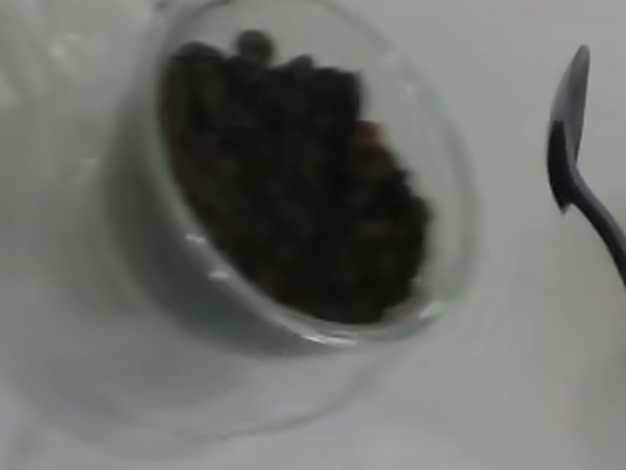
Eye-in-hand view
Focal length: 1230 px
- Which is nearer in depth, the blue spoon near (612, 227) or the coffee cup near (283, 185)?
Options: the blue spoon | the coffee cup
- the coffee cup
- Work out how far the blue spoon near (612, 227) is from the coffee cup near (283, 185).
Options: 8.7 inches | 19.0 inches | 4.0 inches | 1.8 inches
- 8.7 inches
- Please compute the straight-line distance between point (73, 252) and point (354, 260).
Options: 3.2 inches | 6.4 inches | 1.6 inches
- 3.2 inches
